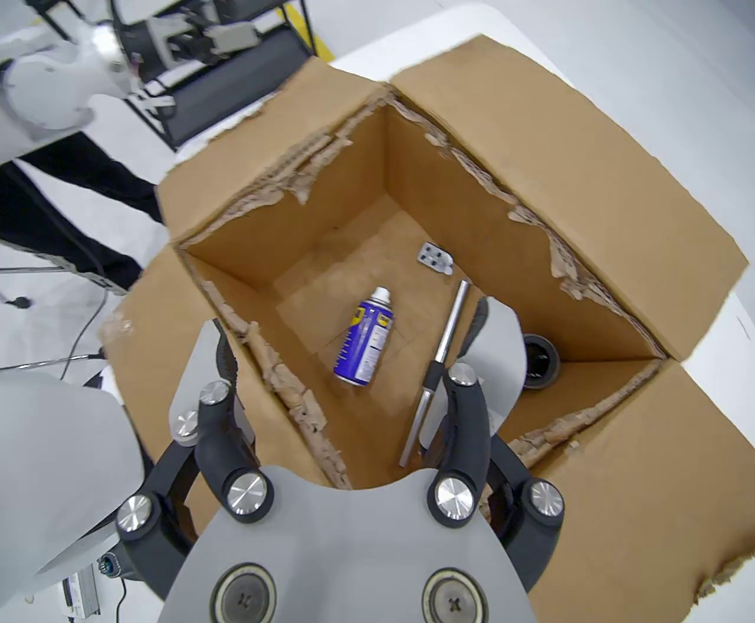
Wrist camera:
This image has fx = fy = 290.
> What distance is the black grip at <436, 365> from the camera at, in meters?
~0.328 m
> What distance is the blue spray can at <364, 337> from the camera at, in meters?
~0.316 m
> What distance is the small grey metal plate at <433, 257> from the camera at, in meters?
~0.349 m
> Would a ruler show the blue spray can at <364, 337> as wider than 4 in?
no
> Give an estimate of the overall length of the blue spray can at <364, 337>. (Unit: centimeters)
~11.5 cm
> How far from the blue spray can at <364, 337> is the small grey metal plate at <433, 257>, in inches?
~5.2 in
